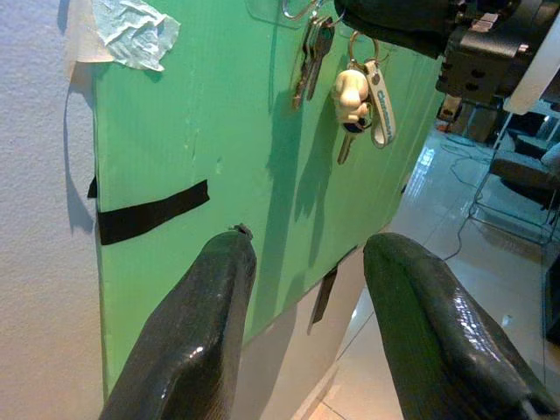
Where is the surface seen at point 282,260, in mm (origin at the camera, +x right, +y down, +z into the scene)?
(-2, 48, 338)

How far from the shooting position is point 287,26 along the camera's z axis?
0.674ft

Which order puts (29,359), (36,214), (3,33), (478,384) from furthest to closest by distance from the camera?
1. (29,359)
2. (36,214)
3. (3,33)
4. (478,384)

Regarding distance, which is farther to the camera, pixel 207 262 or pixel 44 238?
pixel 44 238

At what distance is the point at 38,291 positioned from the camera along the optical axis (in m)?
0.161

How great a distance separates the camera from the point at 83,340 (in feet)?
0.634

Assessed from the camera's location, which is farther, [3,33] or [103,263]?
[103,263]

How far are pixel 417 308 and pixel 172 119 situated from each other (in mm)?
143

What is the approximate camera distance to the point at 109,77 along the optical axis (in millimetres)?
140

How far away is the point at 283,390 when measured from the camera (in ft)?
1.872

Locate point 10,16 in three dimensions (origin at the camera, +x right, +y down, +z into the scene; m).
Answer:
(-0.088, -0.062, 0.114)

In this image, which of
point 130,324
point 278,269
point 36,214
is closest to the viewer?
point 36,214

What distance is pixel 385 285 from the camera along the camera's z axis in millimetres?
87

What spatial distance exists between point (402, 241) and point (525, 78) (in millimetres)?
120

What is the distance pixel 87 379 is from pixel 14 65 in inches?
6.87

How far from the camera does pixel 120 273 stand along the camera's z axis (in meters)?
0.186

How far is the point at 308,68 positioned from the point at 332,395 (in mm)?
856

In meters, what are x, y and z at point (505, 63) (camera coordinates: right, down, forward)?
(0.096, -0.064, 0.153)

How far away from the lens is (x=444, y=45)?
0.182 m

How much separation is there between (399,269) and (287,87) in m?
0.179

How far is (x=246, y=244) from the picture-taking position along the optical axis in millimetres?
88

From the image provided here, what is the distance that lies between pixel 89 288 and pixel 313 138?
0.190 meters

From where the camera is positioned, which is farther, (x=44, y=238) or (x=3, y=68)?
(x=44, y=238)
